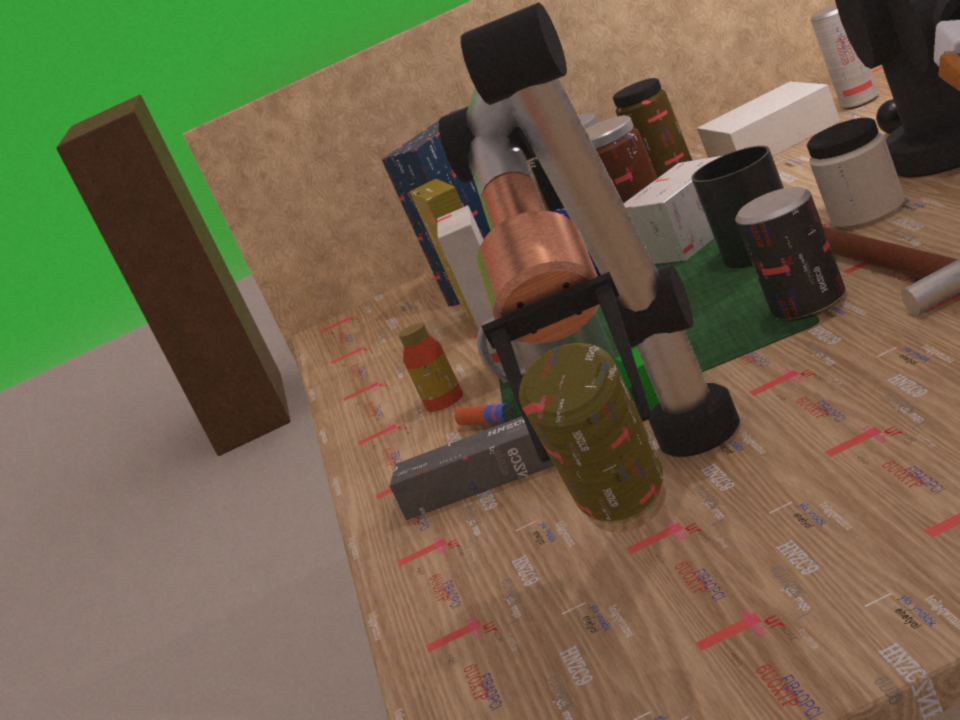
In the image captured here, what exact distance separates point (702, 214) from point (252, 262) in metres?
0.692

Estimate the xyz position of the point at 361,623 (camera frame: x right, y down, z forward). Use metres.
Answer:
(-0.223, 0.495, 2.894)

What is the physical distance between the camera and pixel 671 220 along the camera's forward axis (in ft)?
5.737

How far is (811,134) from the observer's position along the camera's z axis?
2.026 meters

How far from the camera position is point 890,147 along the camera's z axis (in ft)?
5.647

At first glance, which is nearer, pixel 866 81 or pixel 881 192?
pixel 881 192

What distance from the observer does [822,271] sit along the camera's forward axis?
144.3 cm

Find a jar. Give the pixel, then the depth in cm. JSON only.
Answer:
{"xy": [855, 173], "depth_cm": 160.2}

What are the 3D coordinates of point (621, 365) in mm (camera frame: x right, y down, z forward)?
(131, 5, 1427)

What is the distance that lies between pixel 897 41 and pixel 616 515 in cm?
87.2

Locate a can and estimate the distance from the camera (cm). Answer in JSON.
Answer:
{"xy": [843, 61], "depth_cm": 203.7}

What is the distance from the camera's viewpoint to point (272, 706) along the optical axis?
273.8 centimetres

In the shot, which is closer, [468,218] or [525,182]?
[525,182]

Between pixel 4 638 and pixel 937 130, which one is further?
pixel 4 638

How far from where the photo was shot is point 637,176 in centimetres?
191.8

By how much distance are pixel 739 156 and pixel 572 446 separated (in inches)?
33.29

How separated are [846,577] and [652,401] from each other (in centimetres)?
40.3

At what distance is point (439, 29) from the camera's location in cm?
212.8

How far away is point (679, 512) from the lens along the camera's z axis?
1.208m
